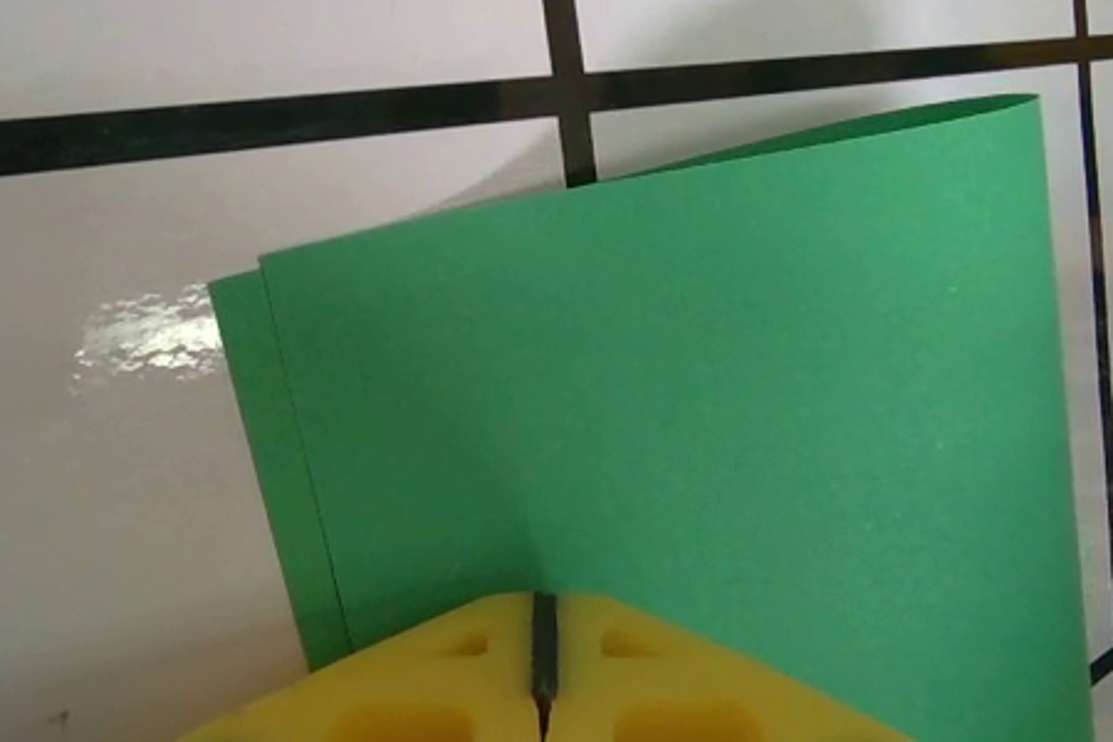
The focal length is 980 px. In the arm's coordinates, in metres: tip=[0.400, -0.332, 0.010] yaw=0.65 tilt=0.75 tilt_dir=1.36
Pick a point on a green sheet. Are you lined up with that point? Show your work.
Green sheet: pixel (740, 392)
Going straight down, the gripper lands at: (524, 633)
Offset right in the image ~ 0.025 m
Offset up in the image ~ 0.023 m
Image right, in the arm's axes = (cos(yaw), sin(yaw)) = (cos(0.65), sin(0.65)) = (0.796, 0.605)
Image up, in the arm's axes = (-sin(yaw), cos(yaw)) = (-0.605, 0.796)
Move = offset right * image right + offset up * image up = 0.025 * (0.796, 0.605) + 0.023 * (-0.605, 0.796) = (0.006, 0.033) m
Goal = tip + move = (0.400, -0.332) + (0.006, 0.033) = (0.406, -0.299) m
Length of the move = sqrt(0.006**2 + 0.033**2) = 0.034 m
Lined up (within 0.02 m)? 0.034 >= 0.02, so no
